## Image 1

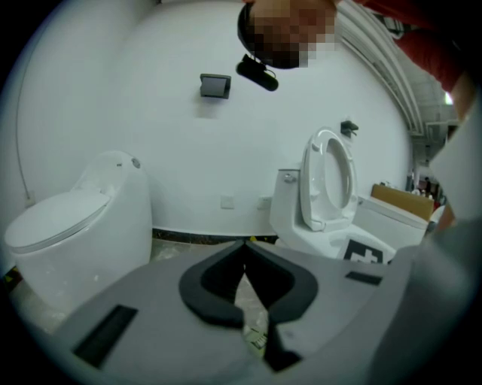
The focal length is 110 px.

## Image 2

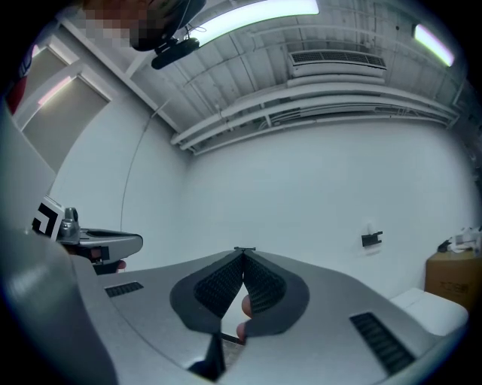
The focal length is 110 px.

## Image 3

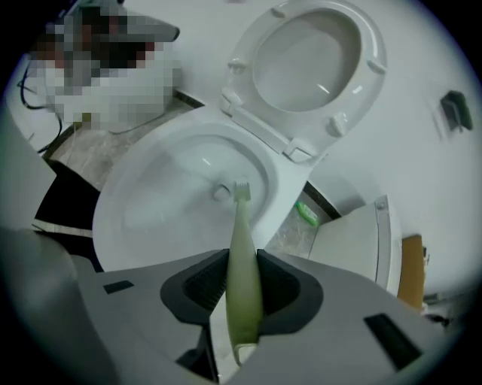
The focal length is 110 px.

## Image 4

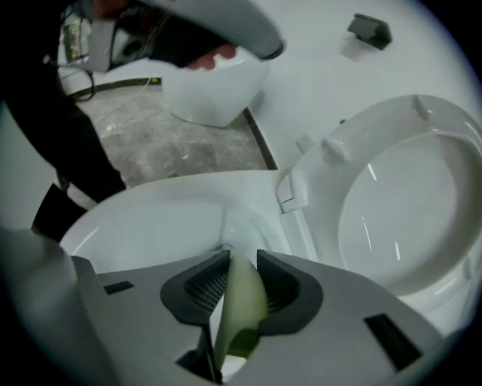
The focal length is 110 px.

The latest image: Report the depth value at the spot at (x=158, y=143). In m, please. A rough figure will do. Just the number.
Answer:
0.57
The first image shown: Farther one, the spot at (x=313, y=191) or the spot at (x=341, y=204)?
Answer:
spot at (x=341, y=204)
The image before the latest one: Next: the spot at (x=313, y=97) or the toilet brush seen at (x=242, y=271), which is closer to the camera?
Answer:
toilet brush seen at (x=242, y=271)
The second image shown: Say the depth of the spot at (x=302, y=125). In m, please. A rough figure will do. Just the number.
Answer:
1.28
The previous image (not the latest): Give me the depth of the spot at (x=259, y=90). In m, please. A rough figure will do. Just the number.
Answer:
0.21
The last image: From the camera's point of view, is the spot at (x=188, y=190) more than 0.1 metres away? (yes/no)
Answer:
Yes
